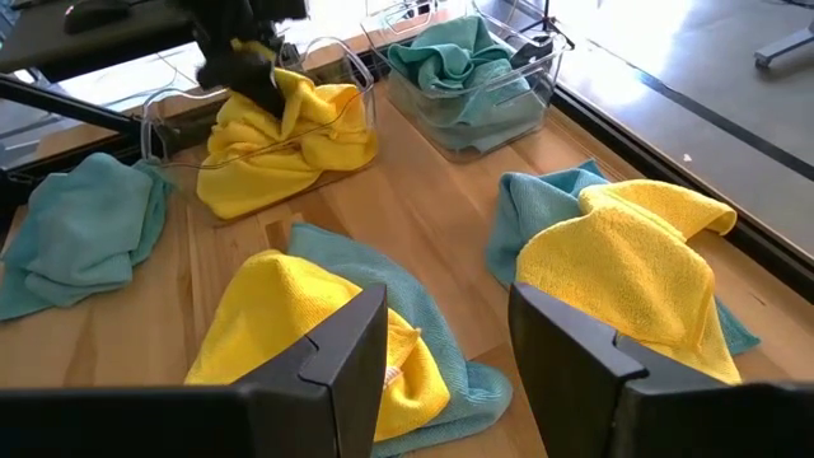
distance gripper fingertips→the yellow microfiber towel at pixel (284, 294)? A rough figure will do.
10 inches
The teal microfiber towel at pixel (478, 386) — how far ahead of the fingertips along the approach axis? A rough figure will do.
6 inches
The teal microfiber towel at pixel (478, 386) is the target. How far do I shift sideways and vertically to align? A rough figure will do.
right 1 inch, then down 6 inches
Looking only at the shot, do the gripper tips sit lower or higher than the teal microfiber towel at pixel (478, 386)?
higher
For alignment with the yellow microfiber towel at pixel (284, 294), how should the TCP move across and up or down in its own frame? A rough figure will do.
left 5 inches, down 4 inches
